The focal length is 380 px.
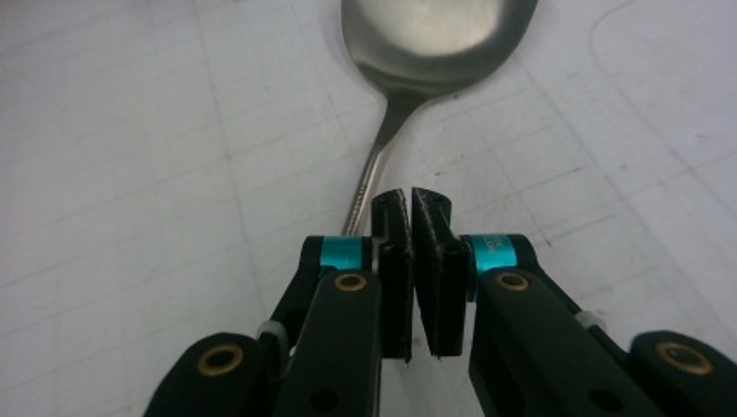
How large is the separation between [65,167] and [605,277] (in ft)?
0.700

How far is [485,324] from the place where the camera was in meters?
0.065

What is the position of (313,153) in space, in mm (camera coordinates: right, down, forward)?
(-21, -21, 149)

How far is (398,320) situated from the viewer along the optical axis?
7.4 cm

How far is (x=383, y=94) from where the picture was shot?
6.20 inches

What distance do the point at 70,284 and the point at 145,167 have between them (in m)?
0.051

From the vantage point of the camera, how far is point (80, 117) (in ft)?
0.574

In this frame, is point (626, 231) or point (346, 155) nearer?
point (626, 231)

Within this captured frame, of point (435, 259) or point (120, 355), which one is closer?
point (435, 259)

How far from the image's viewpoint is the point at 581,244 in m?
0.121

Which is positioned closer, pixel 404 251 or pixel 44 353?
pixel 404 251

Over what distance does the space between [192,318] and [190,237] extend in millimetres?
30

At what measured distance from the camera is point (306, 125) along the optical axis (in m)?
0.156

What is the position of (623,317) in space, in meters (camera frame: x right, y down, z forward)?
(0.075, 0.032, 0.110)

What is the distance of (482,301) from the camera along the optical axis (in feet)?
0.219

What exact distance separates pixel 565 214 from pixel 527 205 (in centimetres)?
1.2

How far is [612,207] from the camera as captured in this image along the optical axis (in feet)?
0.409
